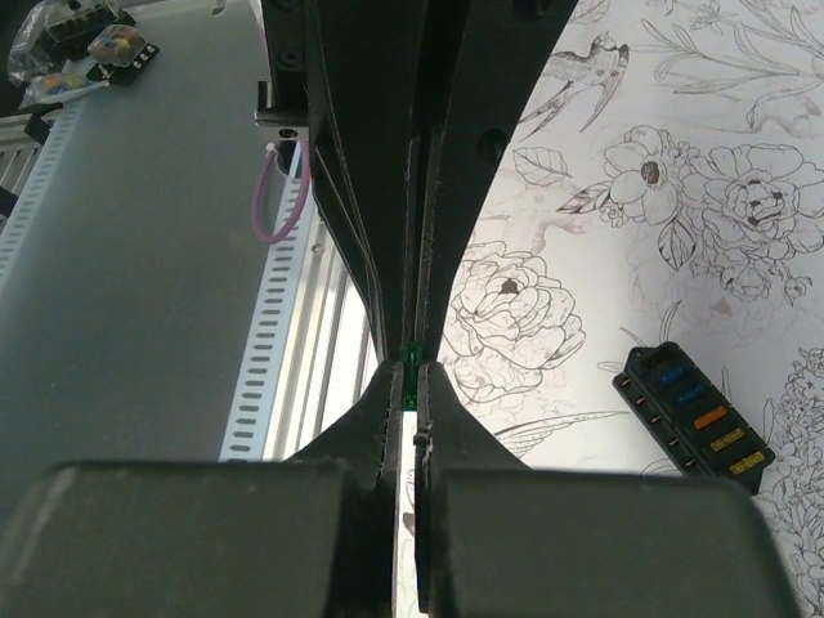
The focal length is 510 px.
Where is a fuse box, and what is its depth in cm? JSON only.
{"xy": [693, 408], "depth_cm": 31.3}
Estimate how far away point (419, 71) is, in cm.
11.4
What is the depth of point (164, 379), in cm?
46.5
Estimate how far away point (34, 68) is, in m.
0.694
